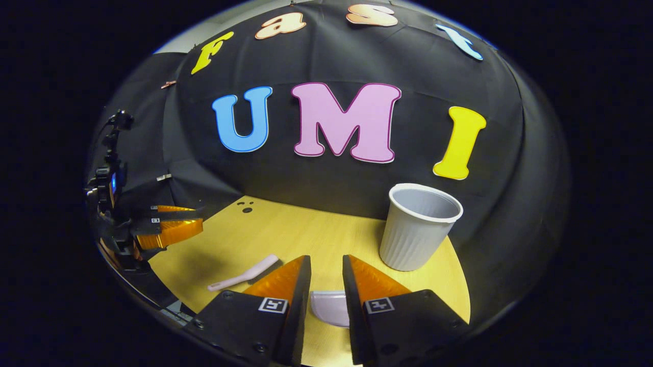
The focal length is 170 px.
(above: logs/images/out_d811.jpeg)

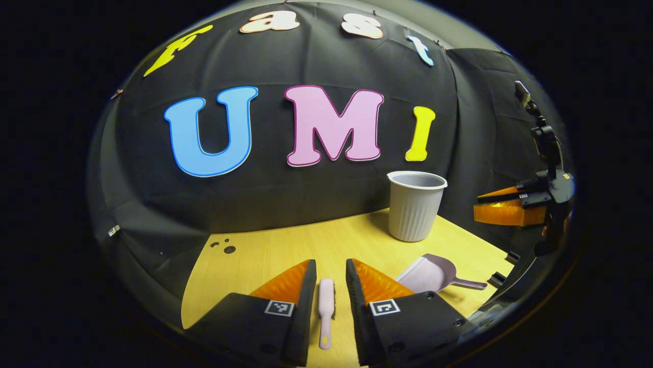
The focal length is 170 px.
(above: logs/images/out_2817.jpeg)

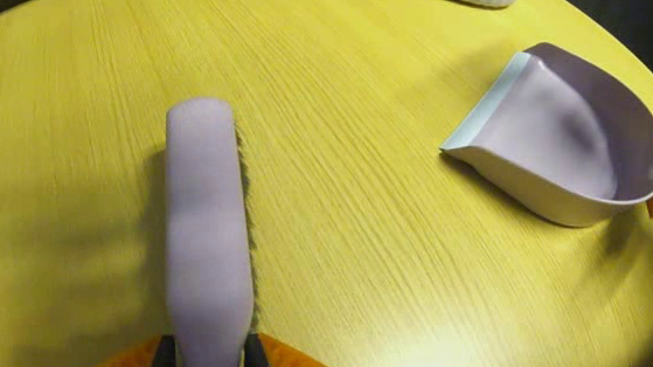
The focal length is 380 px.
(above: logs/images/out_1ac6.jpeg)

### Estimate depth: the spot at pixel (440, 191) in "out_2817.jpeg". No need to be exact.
approximately 18 inches

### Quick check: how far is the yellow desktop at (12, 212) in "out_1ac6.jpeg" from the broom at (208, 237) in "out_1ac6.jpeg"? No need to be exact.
approximately 6 inches

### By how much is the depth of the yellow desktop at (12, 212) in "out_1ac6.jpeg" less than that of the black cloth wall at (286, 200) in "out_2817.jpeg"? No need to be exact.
17 inches

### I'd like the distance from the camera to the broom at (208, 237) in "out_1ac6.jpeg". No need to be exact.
approximately 5 inches

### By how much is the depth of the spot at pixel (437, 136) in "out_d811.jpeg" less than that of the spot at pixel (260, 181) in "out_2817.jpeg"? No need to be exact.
5 inches

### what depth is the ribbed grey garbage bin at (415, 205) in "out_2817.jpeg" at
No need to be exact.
approximately 19 inches

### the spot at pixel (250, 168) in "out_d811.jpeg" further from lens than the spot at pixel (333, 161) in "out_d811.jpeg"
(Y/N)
Y

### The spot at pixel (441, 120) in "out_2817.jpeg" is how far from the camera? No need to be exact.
approximately 27 inches

